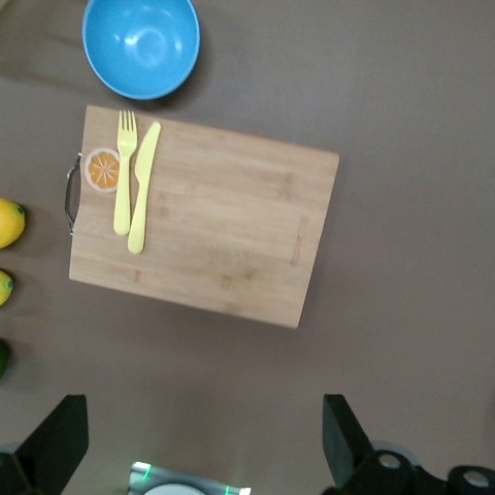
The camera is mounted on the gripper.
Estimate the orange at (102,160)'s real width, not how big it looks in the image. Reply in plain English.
Something like 1.7in.

